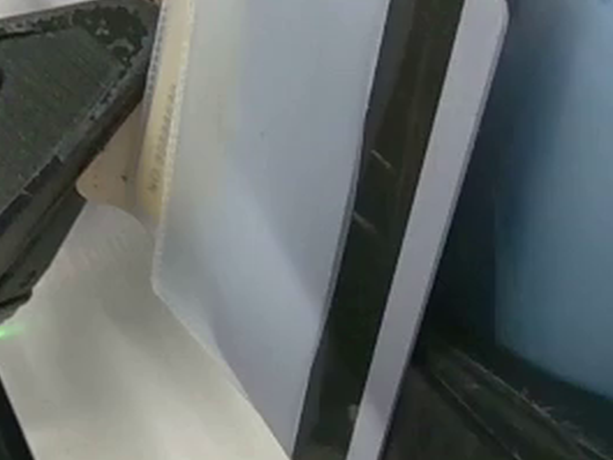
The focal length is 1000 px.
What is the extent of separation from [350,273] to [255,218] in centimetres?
2.7

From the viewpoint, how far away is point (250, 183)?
157mm

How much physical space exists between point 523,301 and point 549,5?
33 millimetres

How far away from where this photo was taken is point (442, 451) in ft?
0.39

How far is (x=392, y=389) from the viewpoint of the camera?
0.13m

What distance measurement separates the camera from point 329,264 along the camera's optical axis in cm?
13.8

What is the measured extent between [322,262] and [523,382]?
0.04m

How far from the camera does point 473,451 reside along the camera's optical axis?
0.11m

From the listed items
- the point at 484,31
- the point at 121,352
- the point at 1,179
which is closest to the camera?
the point at 484,31

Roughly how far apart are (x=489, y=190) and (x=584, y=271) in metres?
0.02

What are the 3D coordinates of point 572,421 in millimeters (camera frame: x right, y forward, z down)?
(24, 101, 18)

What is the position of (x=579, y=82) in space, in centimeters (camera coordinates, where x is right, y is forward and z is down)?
(2.8, 11.3, -1.6)

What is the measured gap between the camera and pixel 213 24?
0.16 meters

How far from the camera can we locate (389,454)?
0.14 meters

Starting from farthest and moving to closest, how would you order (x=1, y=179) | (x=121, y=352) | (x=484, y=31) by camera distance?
(x=121, y=352) > (x=1, y=179) > (x=484, y=31)

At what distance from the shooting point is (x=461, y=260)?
0.13m

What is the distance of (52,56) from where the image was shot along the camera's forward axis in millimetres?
188

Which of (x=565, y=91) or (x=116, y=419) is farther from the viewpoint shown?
(x=116, y=419)

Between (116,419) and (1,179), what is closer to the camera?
(1,179)

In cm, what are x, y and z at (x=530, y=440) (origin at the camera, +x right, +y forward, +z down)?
(2.0, 9.9, 1.9)

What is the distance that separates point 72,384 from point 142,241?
8.1 centimetres

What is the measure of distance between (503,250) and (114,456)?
179 mm

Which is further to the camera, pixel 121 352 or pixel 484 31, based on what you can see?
pixel 121 352
